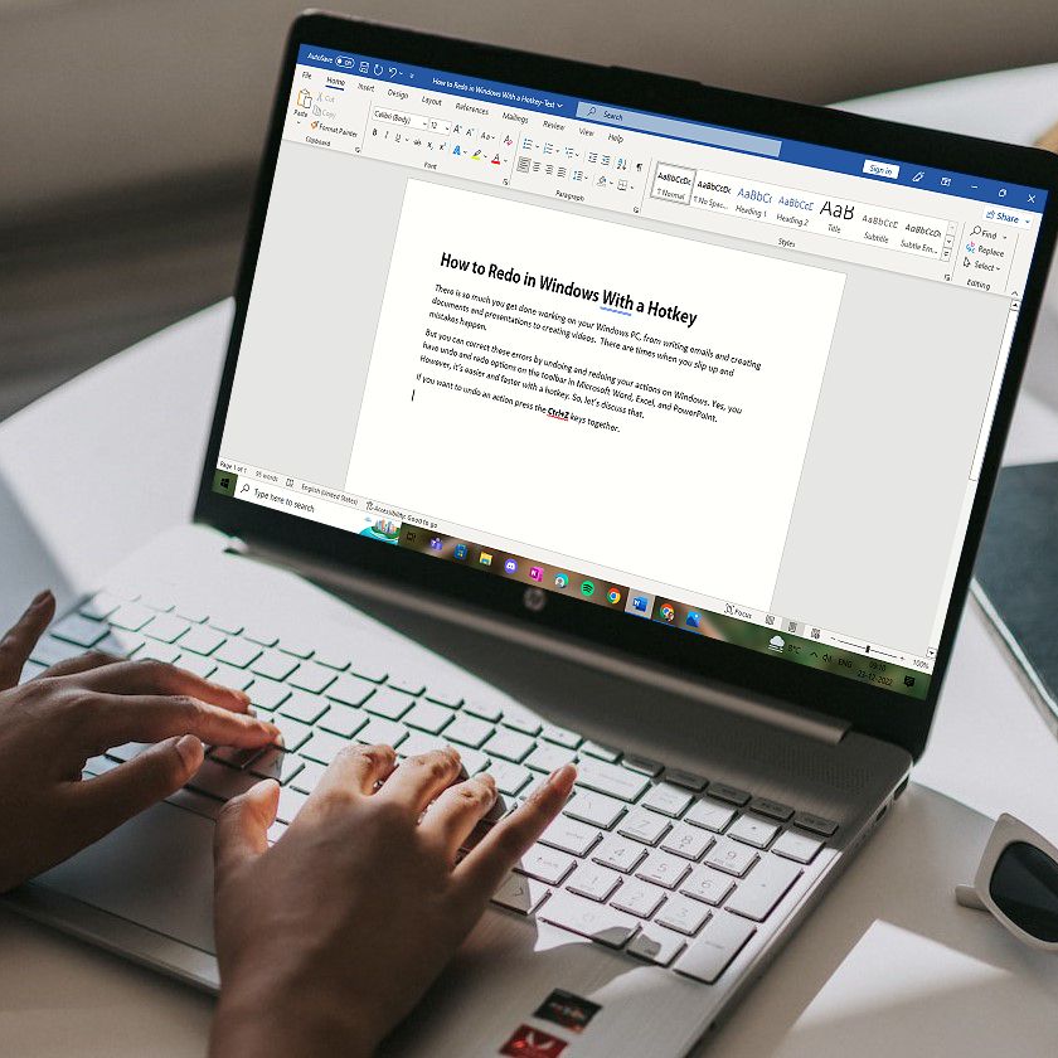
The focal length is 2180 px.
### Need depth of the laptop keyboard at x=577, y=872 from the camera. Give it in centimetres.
It's roughly 76.2 centimetres from the lens.

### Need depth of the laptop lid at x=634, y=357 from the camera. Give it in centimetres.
It's roughly 85.8 centimetres from the lens.

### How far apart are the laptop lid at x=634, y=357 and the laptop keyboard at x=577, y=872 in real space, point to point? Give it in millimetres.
Around 212 millimetres, point to point.

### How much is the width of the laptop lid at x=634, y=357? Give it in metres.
Approximately 0.308 metres.

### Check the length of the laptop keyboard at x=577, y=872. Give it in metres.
Approximately 0.282 metres.

